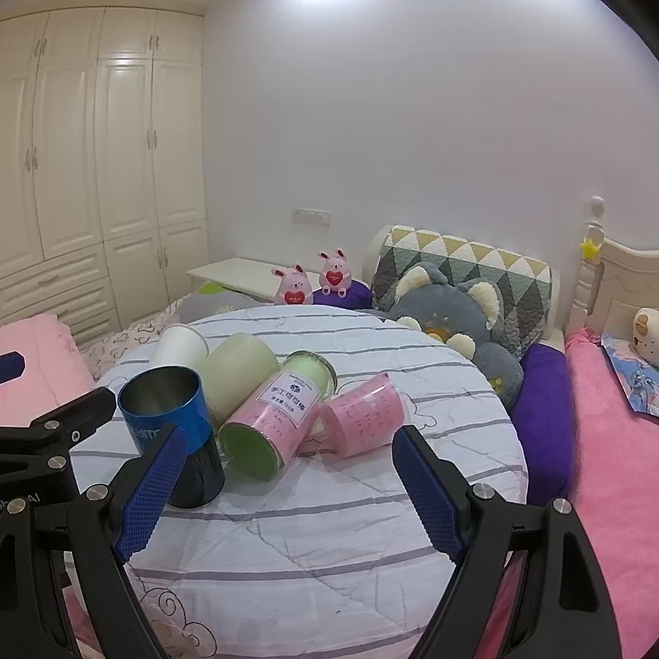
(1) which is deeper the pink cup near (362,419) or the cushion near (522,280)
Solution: the cushion
